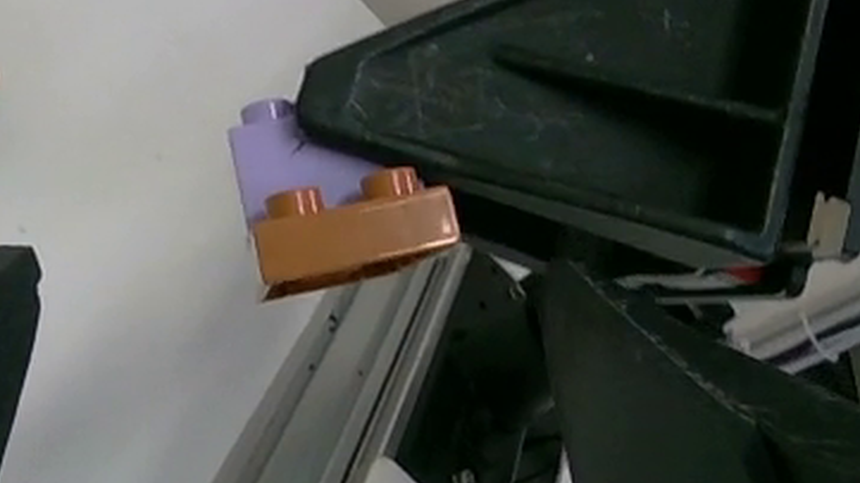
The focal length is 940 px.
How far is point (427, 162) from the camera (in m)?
0.156
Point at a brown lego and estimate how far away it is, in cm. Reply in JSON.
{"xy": [313, 248], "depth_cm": 14.6}
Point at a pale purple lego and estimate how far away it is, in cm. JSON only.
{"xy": [277, 160], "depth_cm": 16.0}
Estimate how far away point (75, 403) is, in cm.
38.4
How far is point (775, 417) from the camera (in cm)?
8.4
